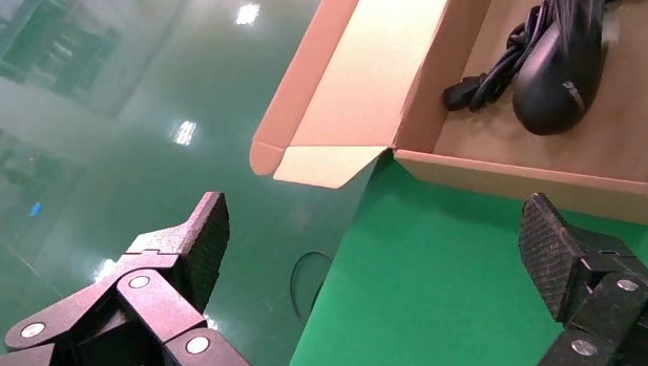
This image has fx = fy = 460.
measured depth of the spot at pixel (483,12) (centimetres) ... 42.3
measured depth of the mouse at (558,80) (centimetres) ... 30.7
measured depth of the spot at pixel (518,330) (centimetres) ... 30.5
measured depth of the spot at pixel (536,119) (centimetres) ... 32.3
